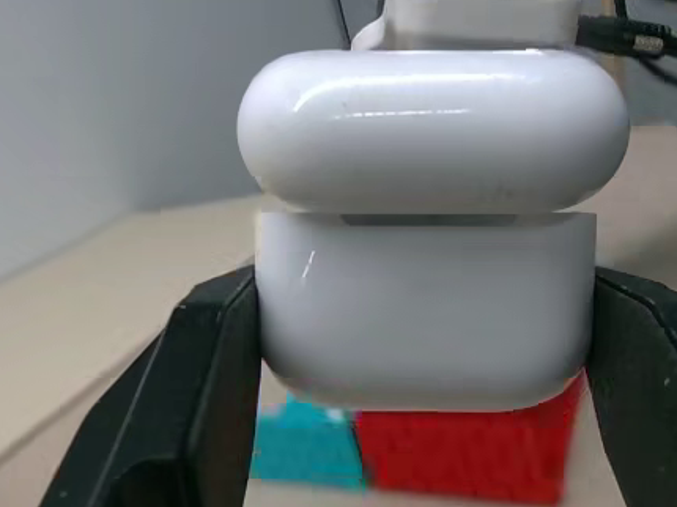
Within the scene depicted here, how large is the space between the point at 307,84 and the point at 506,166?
0.026 m

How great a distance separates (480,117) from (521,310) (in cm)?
2.7

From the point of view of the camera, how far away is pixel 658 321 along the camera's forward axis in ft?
0.237

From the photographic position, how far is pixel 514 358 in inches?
3.32

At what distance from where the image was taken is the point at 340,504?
23.9 cm

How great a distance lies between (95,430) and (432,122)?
51mm

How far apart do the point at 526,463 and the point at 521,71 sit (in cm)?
15.9

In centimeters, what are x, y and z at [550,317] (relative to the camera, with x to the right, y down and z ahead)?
(2.9, 0.9, 8.4)

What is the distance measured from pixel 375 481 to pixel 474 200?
0.601 feet

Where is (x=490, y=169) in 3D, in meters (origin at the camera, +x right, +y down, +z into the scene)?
(0.019, -0.010, 0.076)

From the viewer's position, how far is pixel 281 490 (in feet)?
0.841

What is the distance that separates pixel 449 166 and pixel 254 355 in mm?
39

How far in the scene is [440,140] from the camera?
0.245ft

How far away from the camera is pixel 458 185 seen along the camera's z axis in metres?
0.077

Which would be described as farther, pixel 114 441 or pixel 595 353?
pixel 595 353

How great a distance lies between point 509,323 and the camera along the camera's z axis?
0.084m

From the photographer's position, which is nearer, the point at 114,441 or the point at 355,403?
the point at 114,441

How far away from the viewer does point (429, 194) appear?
7.8 cm

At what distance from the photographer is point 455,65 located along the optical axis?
7.6cm

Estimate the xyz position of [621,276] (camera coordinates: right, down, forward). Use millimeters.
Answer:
(41, 3, 87)
